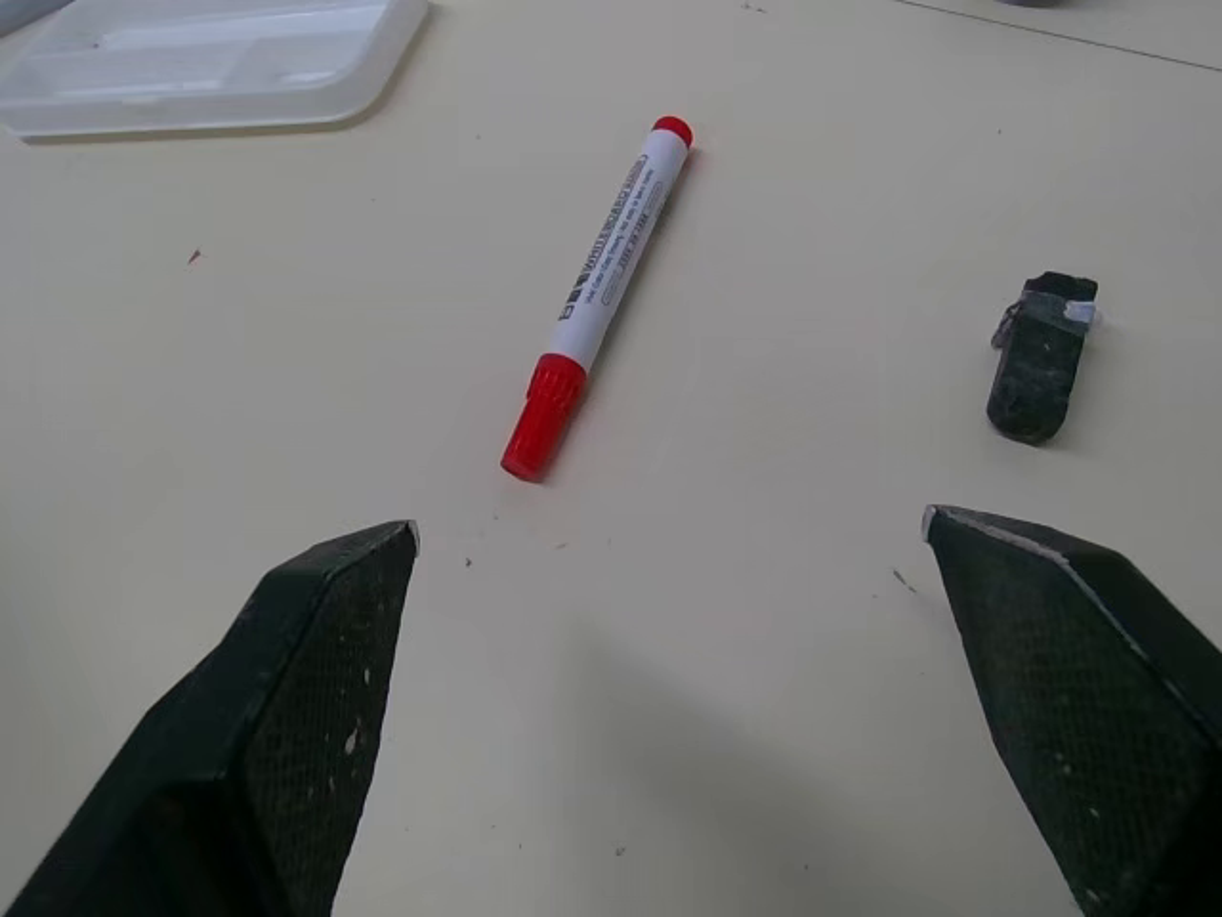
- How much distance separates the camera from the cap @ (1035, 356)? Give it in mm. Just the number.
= 165
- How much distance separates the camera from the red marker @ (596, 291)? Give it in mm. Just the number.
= 202
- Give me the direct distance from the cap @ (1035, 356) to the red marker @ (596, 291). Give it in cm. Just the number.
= 10.7
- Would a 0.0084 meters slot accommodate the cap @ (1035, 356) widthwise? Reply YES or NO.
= NO.
